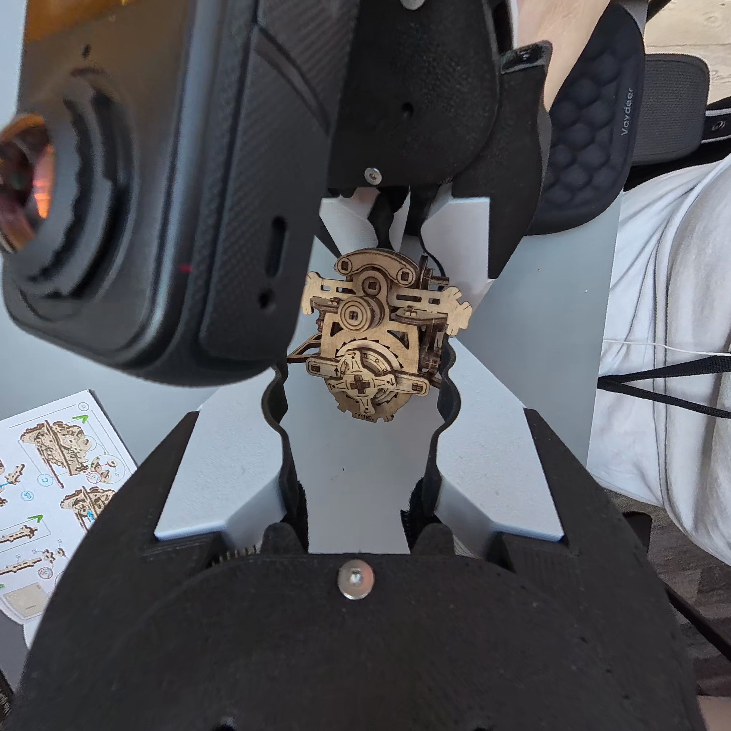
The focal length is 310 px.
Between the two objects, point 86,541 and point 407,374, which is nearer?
point 86,541

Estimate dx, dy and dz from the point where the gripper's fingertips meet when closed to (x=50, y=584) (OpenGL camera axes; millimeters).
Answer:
(-238, -180, -80)

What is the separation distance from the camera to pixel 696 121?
0.326 m

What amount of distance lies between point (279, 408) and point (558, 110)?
0.768 feet

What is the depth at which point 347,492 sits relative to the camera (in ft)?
0.808

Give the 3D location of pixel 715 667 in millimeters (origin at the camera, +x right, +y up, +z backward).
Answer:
(1686, -1451, -1475)

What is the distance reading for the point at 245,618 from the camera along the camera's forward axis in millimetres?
46

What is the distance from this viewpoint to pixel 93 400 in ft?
0.681

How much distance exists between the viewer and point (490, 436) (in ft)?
0.266

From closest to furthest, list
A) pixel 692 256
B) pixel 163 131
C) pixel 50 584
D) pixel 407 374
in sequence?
pixel 163 131, pixel 407 374, pixel 692 256, pixel 50 584

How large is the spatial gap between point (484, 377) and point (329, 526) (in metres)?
0.208

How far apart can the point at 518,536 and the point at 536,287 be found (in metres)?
0.211

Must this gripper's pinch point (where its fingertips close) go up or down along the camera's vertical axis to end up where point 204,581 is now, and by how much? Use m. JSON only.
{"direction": "down", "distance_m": 0.049}

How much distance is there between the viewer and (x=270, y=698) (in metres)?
0.039

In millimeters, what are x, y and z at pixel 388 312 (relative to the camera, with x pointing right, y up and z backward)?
(9, 20, -119)

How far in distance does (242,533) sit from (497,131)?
11.3 cm

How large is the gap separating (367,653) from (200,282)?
53 mm

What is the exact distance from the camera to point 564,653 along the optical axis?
42 mm

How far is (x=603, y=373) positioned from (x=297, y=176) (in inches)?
12.34

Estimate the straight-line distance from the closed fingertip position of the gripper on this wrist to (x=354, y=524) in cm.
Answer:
17.9

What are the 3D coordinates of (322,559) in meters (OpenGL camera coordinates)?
(-0.007, -0.033, -0.053)

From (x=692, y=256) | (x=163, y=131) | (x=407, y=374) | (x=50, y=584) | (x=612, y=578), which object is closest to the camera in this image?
(x=163, y=131)

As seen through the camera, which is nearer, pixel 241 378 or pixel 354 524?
pixel 241 378

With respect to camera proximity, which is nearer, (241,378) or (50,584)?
(241,378)

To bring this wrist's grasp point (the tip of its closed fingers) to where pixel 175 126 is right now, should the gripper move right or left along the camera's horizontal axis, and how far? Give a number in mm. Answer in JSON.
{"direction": "left", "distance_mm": 19}

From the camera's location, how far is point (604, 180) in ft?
0.635

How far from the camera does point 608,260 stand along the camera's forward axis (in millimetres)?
226
